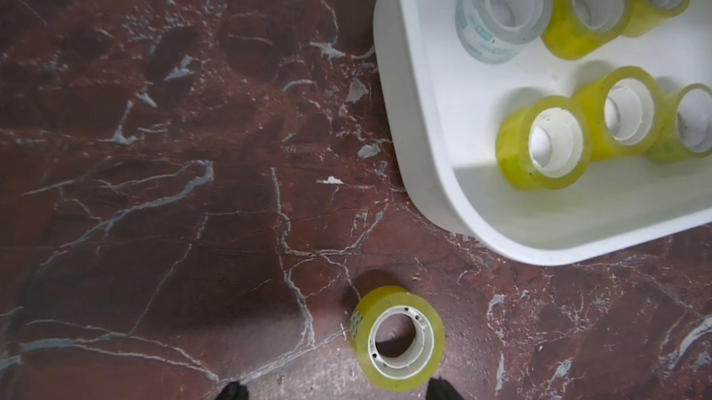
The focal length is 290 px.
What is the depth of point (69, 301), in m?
0.143
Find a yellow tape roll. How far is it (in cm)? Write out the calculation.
Pixel: (396, 374)
Endpoints: (355, 351), (441, 324)
Apparent size = √((441 − 355)² + (351 − 324)²) = 90 px
Real size ≈ 4.8 cm
Depth = focal length × real size / apparent size = 290 × 4.8 / 90 = 15.5 cm
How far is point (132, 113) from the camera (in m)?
0.147
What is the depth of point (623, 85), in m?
0.174
